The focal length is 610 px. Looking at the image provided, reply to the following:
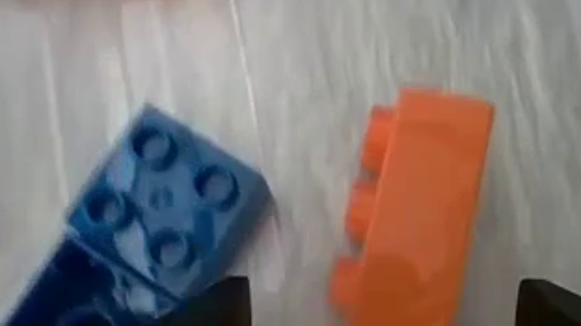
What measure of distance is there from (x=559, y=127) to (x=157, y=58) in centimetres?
10.5

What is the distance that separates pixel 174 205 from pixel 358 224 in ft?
0.13

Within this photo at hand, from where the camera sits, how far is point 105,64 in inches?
6.36

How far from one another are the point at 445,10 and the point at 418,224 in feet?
0.24

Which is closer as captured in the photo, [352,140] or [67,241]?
[67,241]

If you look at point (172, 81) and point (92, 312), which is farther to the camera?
point (172, 81)

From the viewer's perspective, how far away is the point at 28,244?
150 millimetres

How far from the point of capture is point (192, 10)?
0.17 meters

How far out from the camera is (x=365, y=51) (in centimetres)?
16.0

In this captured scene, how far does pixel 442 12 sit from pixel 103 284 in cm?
10.9

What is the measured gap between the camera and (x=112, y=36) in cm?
16.4

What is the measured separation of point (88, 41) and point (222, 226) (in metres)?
0.07

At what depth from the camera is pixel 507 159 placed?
151mm

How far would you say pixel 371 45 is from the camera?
0.16 meters

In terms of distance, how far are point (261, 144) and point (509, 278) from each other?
0.228ft

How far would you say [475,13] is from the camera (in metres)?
0.16

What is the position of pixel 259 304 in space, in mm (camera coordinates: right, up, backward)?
(-7, -34, -144)

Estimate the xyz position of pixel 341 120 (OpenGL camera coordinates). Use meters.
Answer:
(0.013, 0.011, -0.155)

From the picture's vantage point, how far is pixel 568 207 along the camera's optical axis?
0.15 metres

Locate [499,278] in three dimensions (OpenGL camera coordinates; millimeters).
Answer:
(51, -28, -143)

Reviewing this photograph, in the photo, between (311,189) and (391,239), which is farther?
(311,189)
